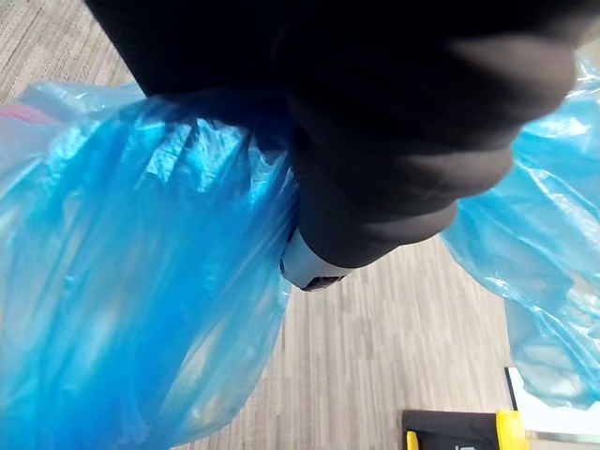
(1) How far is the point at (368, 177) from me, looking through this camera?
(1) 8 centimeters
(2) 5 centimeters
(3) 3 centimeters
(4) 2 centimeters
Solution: 1
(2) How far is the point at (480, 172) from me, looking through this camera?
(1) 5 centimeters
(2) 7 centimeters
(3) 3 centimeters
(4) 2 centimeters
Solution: 2
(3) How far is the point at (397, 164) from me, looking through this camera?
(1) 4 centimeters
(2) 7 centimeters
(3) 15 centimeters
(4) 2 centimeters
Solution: 2
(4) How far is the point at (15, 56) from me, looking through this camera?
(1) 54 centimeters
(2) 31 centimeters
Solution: 1
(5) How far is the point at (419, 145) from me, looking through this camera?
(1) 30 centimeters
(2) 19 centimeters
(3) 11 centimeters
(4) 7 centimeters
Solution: 4
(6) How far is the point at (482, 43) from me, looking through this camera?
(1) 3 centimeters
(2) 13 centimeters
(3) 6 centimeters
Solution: 3
